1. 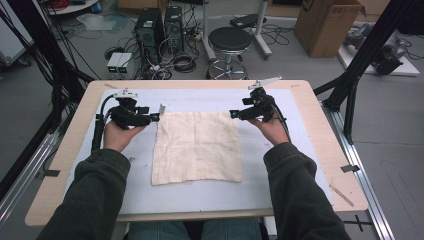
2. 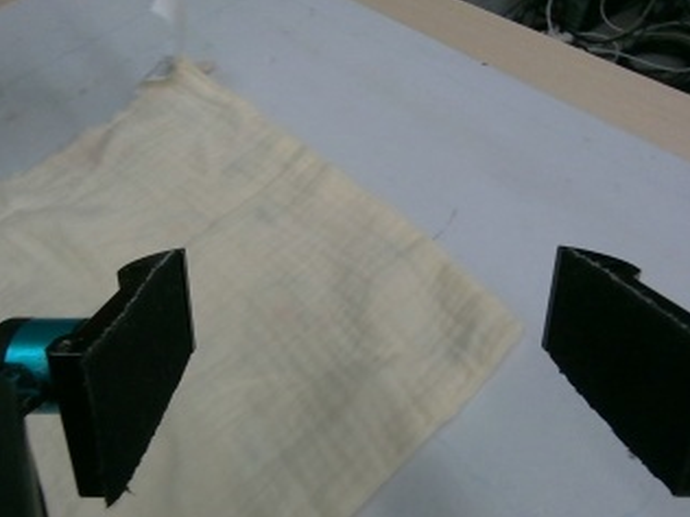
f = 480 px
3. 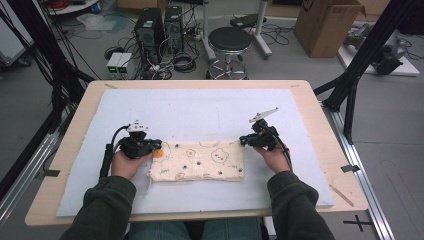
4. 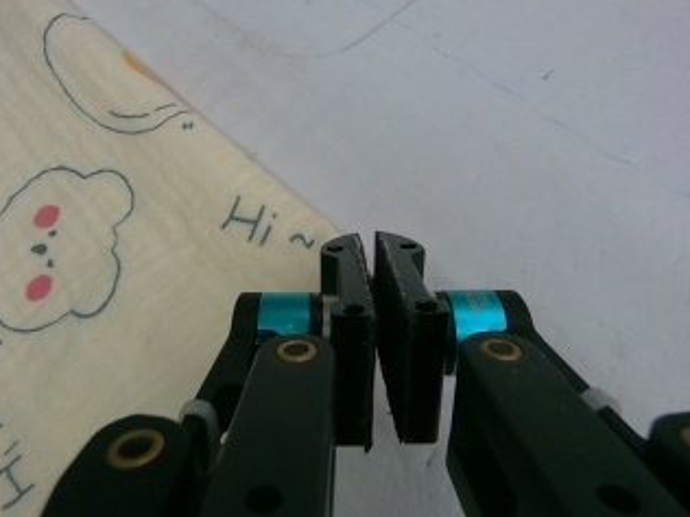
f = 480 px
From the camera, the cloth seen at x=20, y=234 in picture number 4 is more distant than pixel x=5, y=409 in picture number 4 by 21 mm.
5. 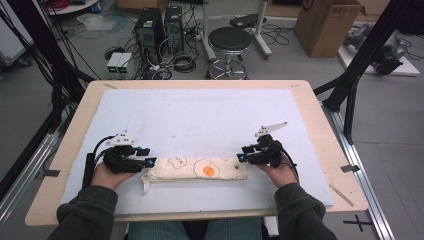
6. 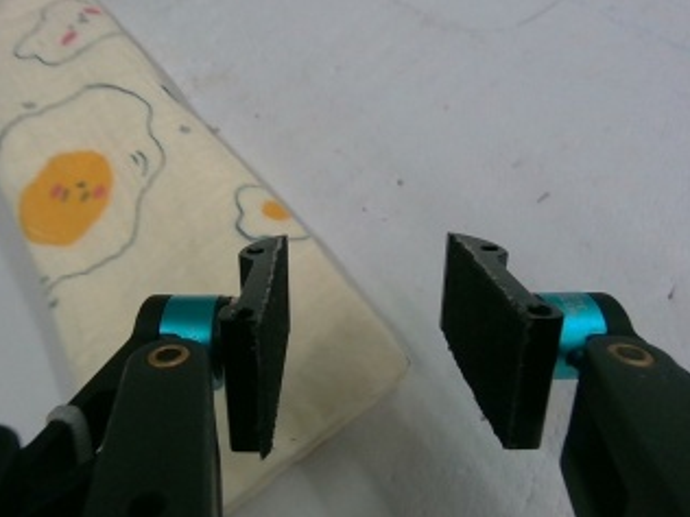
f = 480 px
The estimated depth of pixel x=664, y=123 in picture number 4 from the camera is 140 mm.
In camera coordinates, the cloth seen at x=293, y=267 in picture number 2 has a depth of 241 mm.
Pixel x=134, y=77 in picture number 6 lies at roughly 202 mm from the camera.
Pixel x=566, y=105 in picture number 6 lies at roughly 158 mm from the camera.
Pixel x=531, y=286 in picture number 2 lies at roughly 226 mm from the camera.
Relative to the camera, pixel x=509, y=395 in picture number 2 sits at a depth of 199 mm.
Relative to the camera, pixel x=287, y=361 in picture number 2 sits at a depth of 214 mm.
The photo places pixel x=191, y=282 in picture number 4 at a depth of 132 mm.
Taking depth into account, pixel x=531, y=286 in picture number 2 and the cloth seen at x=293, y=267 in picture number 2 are 114 mm apart.
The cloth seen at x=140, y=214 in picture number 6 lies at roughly 164 mm from the camera.
